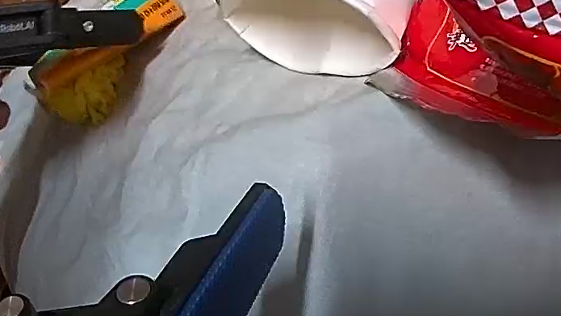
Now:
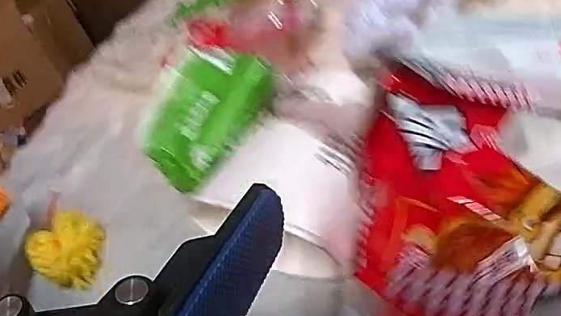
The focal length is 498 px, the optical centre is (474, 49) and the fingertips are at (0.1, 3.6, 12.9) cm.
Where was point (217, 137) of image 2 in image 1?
out of view
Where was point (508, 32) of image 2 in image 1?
out of view
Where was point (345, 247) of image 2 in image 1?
[396, 25]
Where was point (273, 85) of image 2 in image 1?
out of view
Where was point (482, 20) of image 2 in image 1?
out of view
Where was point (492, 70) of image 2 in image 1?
out of view
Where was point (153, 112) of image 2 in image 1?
out of view
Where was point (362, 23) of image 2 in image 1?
out of view
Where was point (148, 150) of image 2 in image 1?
out of view
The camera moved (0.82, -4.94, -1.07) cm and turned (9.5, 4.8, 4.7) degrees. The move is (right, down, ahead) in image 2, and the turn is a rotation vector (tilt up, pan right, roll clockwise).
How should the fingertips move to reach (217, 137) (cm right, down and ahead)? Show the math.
Same point in image 1: out of view, so can't triangulate
Estimated depth ≈ 19.8 cm
Right of the camera ≈ -11.4 cm
Down from the camera ≈ 3.9 cm
Offset = (right, down, depth) - fingertips = (-11.4, 3.9, 19.8) - (0.1, 3.6, 12.9) = (-11.5, 0.3, 6.9) cm
Between the fingers? no
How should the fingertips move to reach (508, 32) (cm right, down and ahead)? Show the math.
Same point in image 1: out of view, so can't triangulate
Estimated depth ≈ 21.7 cm
Right of the camera = (x - centre x) · depth / focal length = (508 - 474) · 21.7 / 498 = 1.5 cm
Down from the camera = (y - centre y) · depth / focal length = (32 - 49) · 21.7 / 498 = -0.7 cm
Offset = (right, down, depth) - fingertips = (1.5, -0.7, 21.7) - (0.1, 3.6, 12.9) = (1.4, -4.3, 8.8) cm
Between the fingers? no
